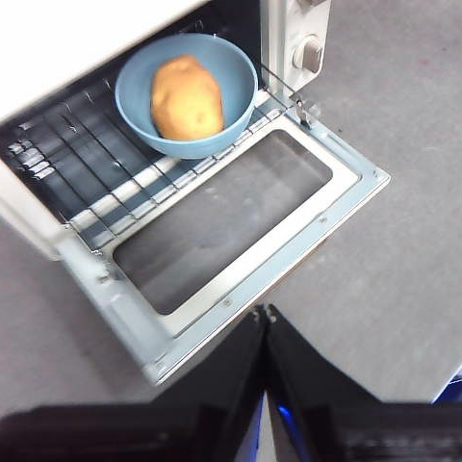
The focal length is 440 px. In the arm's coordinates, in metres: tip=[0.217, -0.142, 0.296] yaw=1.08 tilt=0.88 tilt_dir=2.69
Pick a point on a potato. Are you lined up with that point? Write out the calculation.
Potato: at (185, 97)
Going straight down, the gripper lands at: (280, 433)
Error right in the image ~ -0.079 m
Error up in the image ~ 0.264 m
Image right, in the arm's axes = (cos(yaw), sin(yaw)) = (cos(1.08), sin(1.08)) = (0.471, 0.882)
Image up, in the arm's axes = (-sin(yaw), cos(yaw)) = (-0.882, 0.471)
Move = error right * image right + error up * image up = -0.079 * (0.471, 0.882) + 0.264 * (-0.882, 0.471) = (-0.270, 0.055) m
New position = tip + move = (0.217, -0.142) + (-0.270, 0.055) = (-0.053, -0.087) m
Length of the move = sqrt((-0.270)**2 + 0.055**2) = 0.276 m
Lined up (within 0.02 m)? 0.276 >= 0.02, so no
